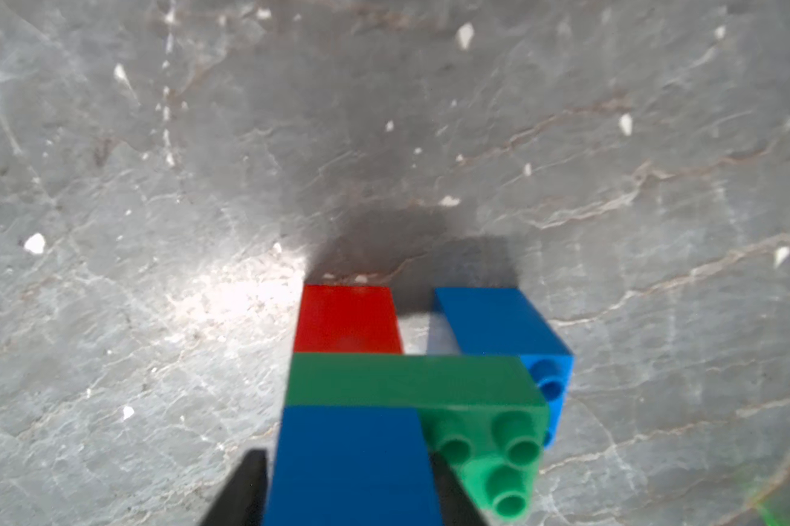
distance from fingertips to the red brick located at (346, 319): 42 millimeters
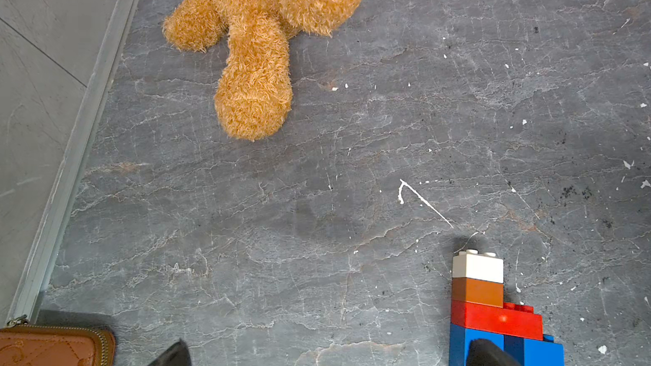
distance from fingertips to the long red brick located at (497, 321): 199 millimeters
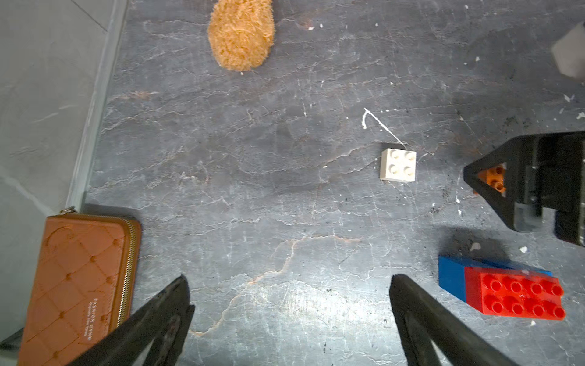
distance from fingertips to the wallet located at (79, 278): 267 millimeters
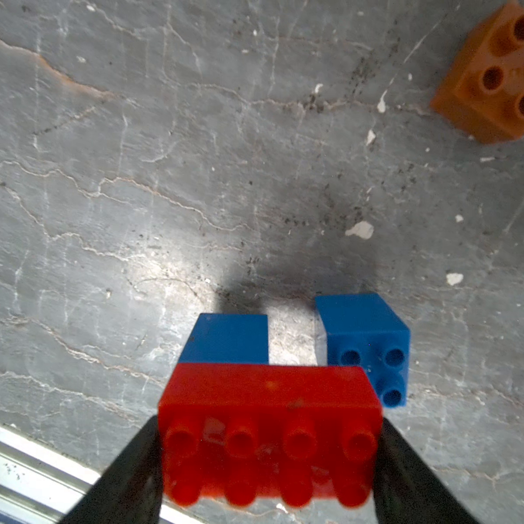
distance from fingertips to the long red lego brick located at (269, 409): 20 millimeters
